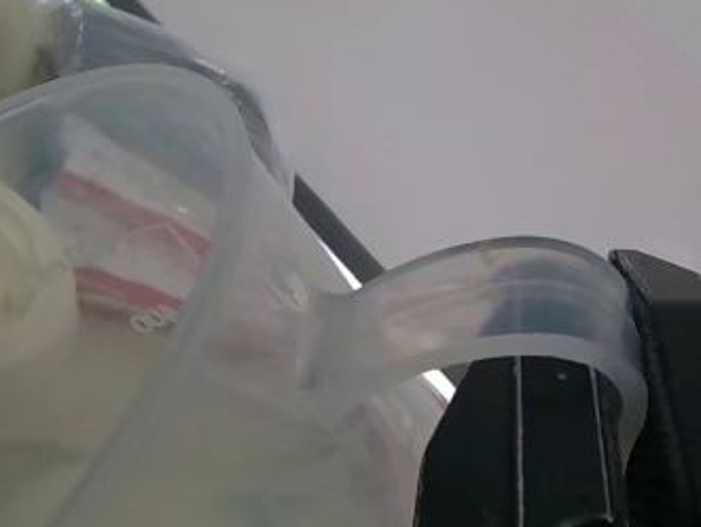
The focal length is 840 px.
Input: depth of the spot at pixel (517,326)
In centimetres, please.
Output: 7.6
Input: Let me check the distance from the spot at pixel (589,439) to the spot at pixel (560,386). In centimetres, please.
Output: 0.6
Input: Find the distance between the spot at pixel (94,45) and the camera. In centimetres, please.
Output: 61.8
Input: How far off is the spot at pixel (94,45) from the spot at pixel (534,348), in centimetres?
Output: 60.4
